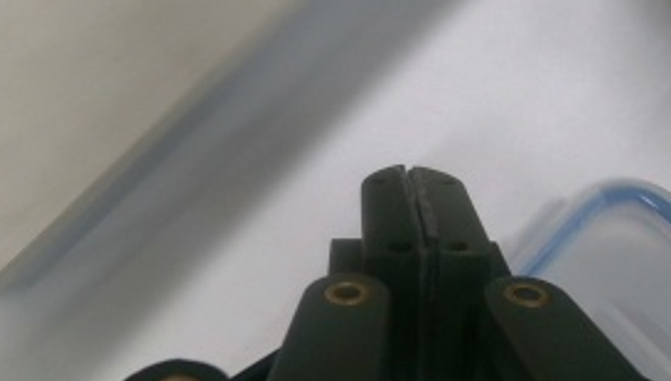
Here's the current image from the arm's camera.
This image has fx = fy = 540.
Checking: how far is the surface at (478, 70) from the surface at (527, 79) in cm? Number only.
2
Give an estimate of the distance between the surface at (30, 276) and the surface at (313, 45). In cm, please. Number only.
13
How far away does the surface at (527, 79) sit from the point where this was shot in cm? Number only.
21
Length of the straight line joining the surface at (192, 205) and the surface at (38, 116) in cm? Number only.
6
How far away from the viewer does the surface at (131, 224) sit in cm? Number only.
20
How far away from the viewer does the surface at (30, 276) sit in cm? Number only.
19
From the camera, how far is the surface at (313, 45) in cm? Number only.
22
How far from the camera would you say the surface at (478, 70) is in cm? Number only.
21
